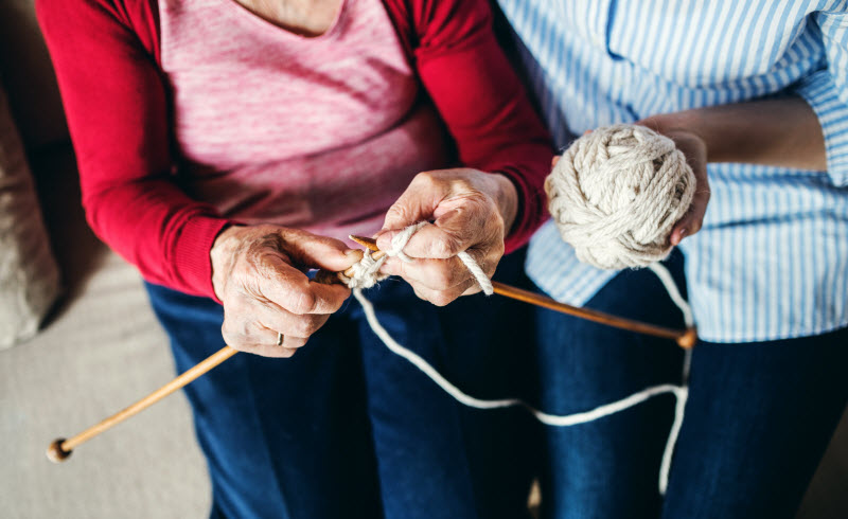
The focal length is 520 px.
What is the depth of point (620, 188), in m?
0.547
